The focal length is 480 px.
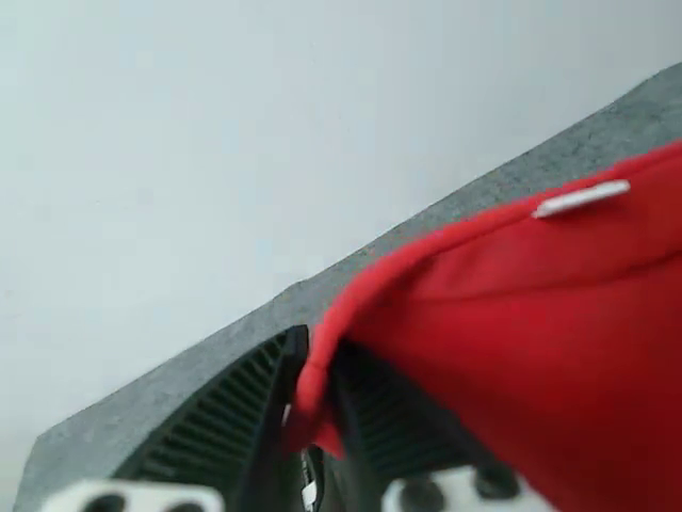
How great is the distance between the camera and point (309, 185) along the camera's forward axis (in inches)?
18.20

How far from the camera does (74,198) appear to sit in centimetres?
41.9

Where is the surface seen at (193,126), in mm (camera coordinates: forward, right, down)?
(404, -123, -109)

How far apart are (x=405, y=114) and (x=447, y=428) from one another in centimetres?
38.7

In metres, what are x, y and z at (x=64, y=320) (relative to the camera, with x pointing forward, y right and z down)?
(0.495, -0.282, 0.065)

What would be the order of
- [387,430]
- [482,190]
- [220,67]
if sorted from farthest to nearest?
1. [482,190]
2. [220,67]
3. [387,430]

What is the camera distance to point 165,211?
1.464 feet

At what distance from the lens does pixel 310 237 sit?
49.9 centimetres

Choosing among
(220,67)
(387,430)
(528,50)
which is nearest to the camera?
(387,430)

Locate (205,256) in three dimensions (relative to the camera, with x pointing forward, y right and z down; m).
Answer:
(0.486, -0.136, 0.000)

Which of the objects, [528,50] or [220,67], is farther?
[528,50]

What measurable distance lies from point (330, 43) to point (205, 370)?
347 millimetres

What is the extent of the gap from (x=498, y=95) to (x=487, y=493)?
1.438 feet

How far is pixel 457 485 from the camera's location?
7.4 centimetres

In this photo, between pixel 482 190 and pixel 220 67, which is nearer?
pixel 220 67

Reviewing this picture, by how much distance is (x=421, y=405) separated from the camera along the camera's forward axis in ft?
0.328

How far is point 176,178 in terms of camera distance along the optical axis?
428 millimetres

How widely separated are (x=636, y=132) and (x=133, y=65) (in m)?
0.430

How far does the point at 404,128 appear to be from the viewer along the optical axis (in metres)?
0.448

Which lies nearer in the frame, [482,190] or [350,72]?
[350,72]

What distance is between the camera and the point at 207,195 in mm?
445

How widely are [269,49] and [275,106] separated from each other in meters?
0.045

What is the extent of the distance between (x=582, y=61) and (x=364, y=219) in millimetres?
250
